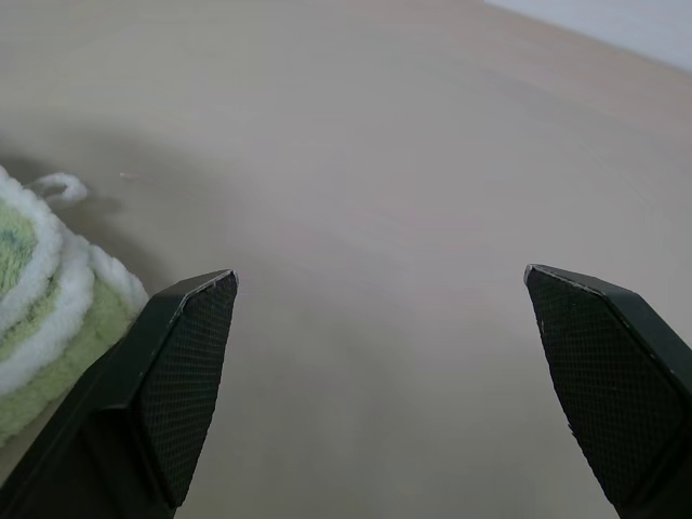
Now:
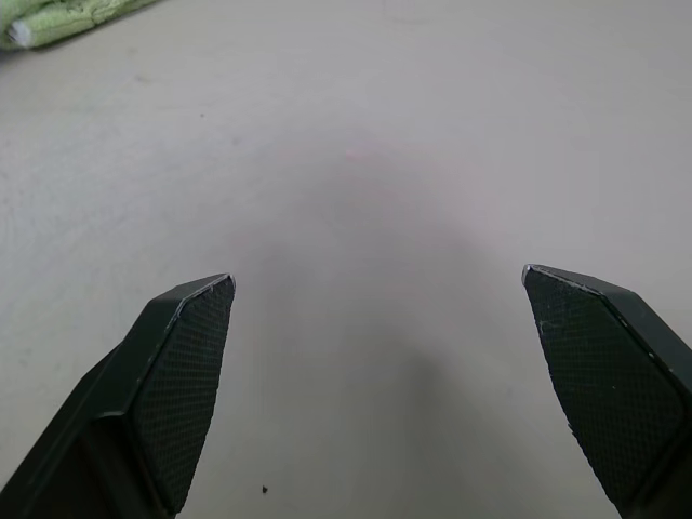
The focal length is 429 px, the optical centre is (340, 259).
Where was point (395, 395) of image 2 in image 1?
hidden
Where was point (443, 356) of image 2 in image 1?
hidden
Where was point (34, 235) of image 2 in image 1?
out of view
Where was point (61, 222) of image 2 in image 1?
out of view
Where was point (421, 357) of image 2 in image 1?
hidden
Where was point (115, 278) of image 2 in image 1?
out of view
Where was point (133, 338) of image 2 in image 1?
on the gripper
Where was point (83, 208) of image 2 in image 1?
out of view
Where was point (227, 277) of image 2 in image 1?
on the gripper
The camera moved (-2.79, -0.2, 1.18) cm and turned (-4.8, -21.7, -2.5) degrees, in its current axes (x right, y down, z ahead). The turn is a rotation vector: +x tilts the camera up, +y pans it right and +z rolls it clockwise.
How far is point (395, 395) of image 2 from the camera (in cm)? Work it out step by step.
In image 1: hidden, so can't triangulate
Depth by eye ≈ 13.3 cm
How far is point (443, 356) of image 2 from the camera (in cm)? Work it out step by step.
In image 1: hidden, so can't triangulate
Depth by eye ≈ 13.9 cm
